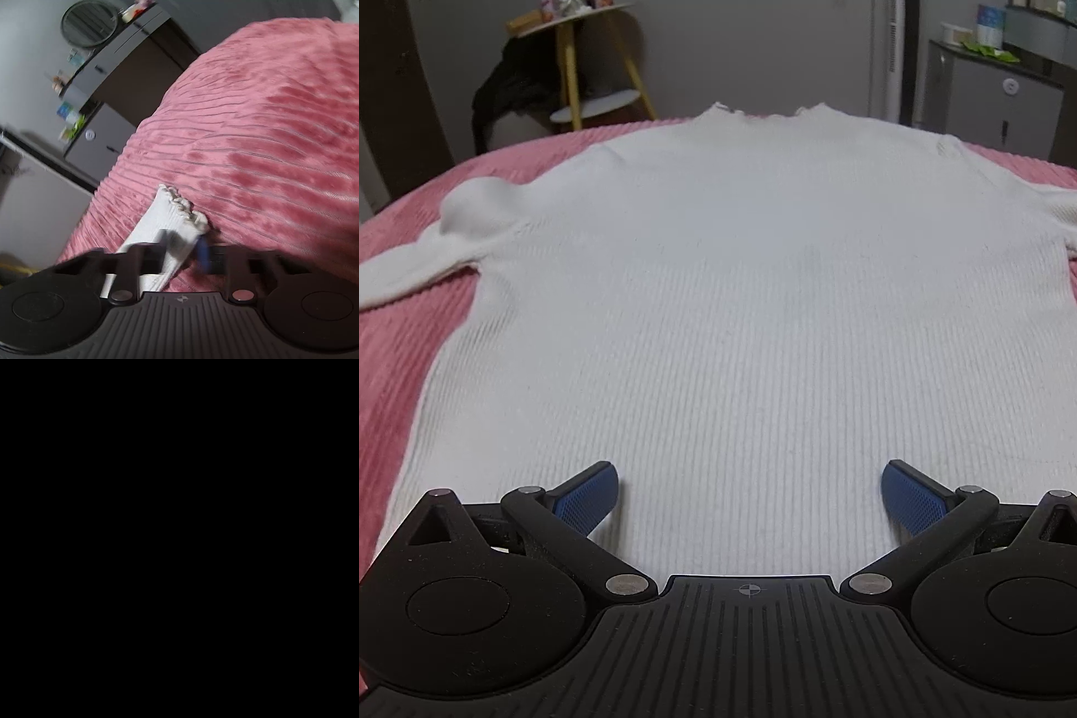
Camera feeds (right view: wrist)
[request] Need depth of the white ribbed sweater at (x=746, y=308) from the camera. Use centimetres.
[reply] 21.0 cm.
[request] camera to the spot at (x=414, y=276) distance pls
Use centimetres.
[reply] 28.6 cm.
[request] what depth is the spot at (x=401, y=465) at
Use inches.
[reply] 6.7 in.
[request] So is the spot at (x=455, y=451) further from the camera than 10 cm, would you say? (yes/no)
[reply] Yes.
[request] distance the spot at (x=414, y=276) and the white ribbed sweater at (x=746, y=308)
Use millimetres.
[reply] 296 mm.
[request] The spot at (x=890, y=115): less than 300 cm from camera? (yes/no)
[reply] Yes.
